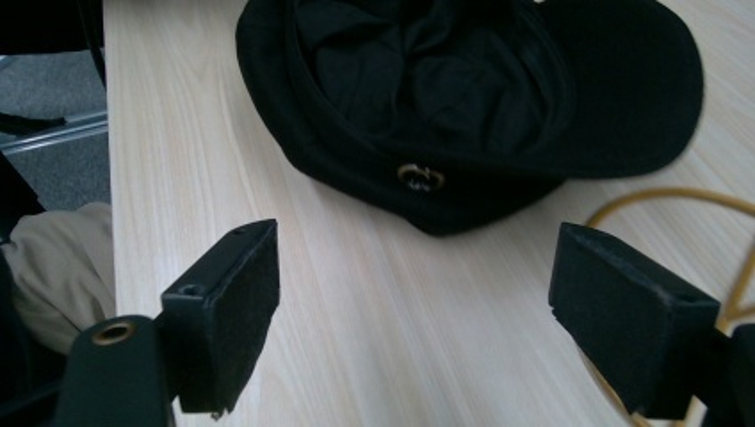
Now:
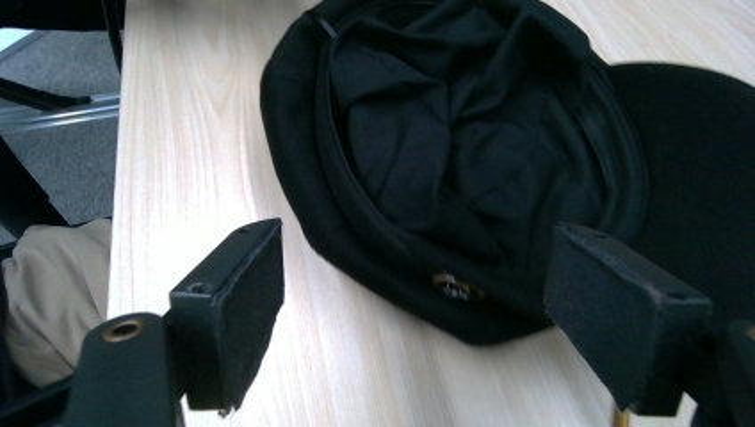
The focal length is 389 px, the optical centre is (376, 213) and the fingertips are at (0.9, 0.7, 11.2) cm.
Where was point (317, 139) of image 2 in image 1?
[289, 73]
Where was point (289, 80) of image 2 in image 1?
[260, 28]
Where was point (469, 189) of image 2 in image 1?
[425, 109]
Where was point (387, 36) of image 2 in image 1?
out of view
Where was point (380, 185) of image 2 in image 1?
[348, 108]
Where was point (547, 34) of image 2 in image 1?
out of view
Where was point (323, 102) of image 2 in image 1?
[292, 41]
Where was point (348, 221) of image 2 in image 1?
[321, 136]
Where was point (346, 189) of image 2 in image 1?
[317, 106]
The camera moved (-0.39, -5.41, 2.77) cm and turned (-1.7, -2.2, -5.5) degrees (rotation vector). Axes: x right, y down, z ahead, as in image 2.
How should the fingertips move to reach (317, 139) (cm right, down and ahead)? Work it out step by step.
Match in image 1: (289, 73)
Lens distortion: small
With the camera's turn undone = (289, 73) rotated by (1.7, 2.2, 5.5) degrees = (318, 54)
Disparity in y = 54 − 139 = -85 px
Pixels from centre = 54 − 213 = -159 px
Depth = (focal length × move down − pixels from centre × move ahead) / disparity = (389 × (-5.41) − (-159) × 2.77) / (-85) = (-2104.49 − (-440.43)) / (-85) = -1664.06 / (-85) = 19.6 cm
Right of the camera = (x − centre x) × depth / focal length = (317 − 376) × 19.6 / 389 = -3.0 cm
Down from the camera = (y − centre y) × depth / focal length = (139 − 213) × 19.6 / 389 = -3.7 cm
Offset = (right, down, depth) − fingertips = (-3.0, -3.7, 19.6) − (0.9, 0.7, 11.2) = (-3.9, -4.4, 8.4) cm
If I closed now, would that point be between the fingertips? no
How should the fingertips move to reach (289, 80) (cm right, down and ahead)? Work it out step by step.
Match in image 1: (260, 28)
Lens distortion: small
With the camera's turn undone = (260, 28) rotated by (1.7, 2.2, 5.5) degrees = (293, 6)
Disparity in y = 6 − 80 = -74 px
Pixels from centre = 6 − 213 = -207 px
Depth = (focal length × move down − pixels from centre × move ahead) / disparity = (389 × (-5.41) − (-207) × 2.77) / (-74) = (-2104.49 − (-573.39)) / (-74) = -1531.1 / (-74) = 20.7 cm
Right of the camera = (x − centre x) × depth / focal length = (289 − 376) × 20.7 / 389 = -4.6 cm
Down from the camera = (y − centre y) × depth / focal length = (80 − 213) × 20.7 / 389 = -7.1 cm
Offset = (right, down, depth) − fingertips = (-4.6, -7.1, 20.7) − (0.9, 0.7, 11.2) = (-5.5, -7.8, 9.5) cm
If I closed now, would that point be between the fingertips? no
